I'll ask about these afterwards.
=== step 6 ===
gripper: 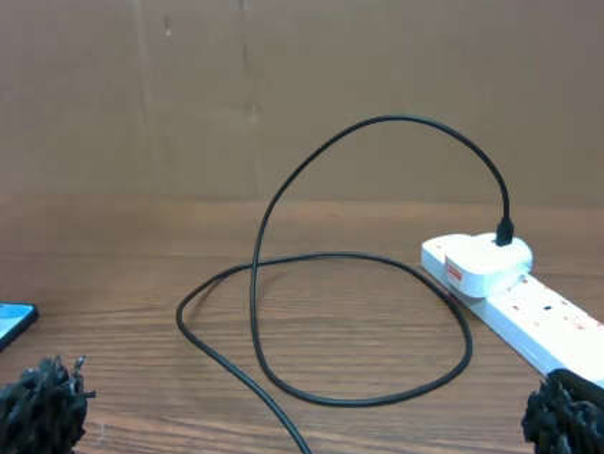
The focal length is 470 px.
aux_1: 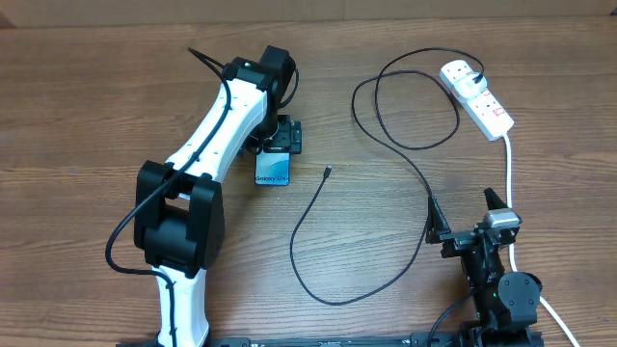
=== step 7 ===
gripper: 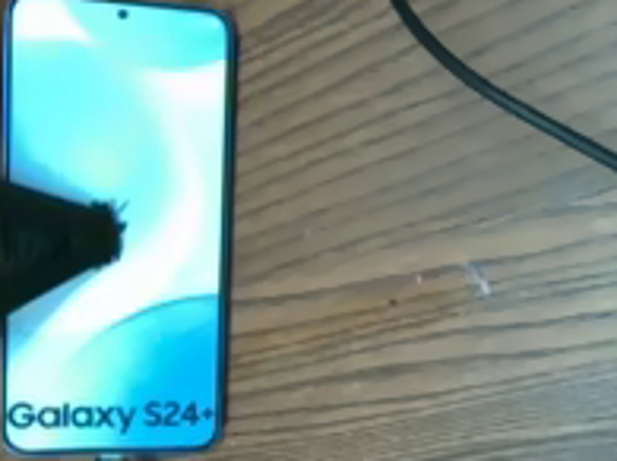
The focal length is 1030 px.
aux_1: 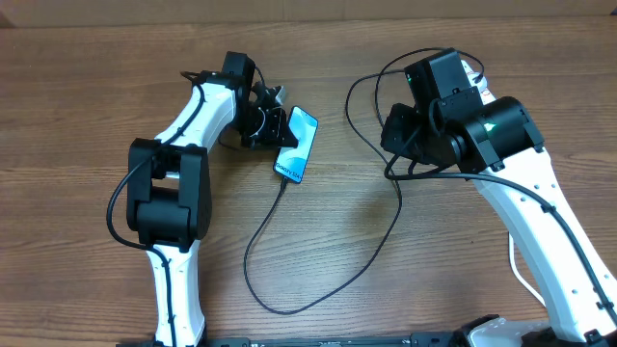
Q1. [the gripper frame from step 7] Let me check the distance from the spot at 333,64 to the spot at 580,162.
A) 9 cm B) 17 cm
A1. A) 9 cm

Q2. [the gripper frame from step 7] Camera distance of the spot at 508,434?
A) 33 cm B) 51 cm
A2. A) 33 cm

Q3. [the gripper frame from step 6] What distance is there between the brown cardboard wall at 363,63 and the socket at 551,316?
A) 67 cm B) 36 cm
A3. B) 36 cm

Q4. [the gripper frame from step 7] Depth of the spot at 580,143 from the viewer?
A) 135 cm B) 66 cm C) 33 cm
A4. C) 33 cm

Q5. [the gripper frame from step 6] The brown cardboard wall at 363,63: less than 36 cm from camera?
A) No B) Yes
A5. A) No

